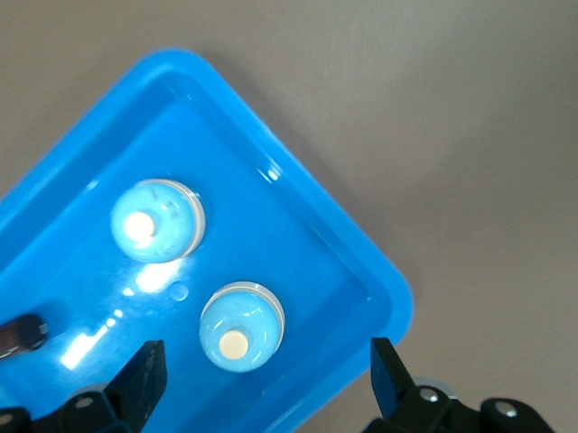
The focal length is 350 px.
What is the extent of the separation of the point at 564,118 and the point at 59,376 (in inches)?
17.78

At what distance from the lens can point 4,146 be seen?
10.91 inches

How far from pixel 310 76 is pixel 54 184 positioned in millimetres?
202

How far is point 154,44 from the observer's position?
26.7 cm

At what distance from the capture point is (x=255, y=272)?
0.276 meters

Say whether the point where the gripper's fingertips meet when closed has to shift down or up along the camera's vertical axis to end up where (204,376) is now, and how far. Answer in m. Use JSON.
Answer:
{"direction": "down", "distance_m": 0.071}

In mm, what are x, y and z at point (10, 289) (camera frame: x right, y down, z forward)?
(-228, 58, 282)

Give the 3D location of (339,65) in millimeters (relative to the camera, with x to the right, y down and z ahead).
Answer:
(37, -116, 264)

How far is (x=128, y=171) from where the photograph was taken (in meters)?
0.271

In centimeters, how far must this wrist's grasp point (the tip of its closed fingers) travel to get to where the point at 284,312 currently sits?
11.6

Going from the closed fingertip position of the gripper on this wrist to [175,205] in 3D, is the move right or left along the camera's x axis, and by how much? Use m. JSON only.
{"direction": "left", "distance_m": 0.069}

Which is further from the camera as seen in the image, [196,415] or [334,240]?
[196,415]

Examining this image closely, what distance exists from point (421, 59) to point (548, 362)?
0.259m

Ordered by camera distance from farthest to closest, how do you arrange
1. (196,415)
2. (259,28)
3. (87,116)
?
(196,415), (259,28), (87,116)

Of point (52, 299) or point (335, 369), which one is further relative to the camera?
point (52, 299)

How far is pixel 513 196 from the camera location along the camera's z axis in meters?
0.268

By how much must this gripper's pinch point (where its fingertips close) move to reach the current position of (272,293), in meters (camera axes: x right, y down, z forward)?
(-0.004, 0.000, 0.111)

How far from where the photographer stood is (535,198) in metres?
0.267

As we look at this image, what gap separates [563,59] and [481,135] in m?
0.080

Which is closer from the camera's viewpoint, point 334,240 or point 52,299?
point 334,240

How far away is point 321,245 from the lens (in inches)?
10.67

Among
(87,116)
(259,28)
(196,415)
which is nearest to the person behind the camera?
(87,116)

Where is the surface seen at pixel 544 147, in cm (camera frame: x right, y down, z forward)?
(19.3, -5.4, 26.4)

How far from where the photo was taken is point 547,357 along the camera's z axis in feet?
0.908

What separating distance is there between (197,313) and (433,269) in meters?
0.191

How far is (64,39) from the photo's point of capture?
26.9cm

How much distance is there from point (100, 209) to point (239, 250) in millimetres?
115
